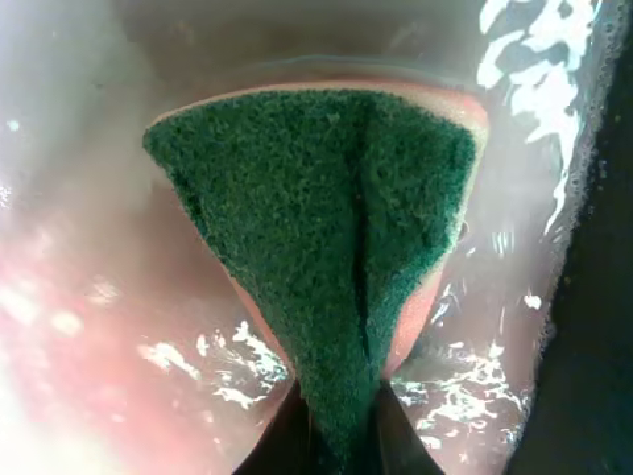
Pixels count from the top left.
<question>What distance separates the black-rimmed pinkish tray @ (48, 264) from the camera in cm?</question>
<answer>9.7</answer>
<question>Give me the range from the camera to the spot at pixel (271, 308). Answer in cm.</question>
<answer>7.6</answer>
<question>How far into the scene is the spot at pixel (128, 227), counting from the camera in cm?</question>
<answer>9.1</answer>
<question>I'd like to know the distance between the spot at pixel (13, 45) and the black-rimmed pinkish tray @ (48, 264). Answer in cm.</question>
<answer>4.5</answer>
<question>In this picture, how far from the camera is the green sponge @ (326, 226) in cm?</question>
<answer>7.0</answer>
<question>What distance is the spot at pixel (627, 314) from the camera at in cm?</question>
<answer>6.7</answer>
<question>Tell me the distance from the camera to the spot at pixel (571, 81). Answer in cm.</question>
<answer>7.1</answer>
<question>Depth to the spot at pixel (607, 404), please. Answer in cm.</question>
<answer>7.1</answer>
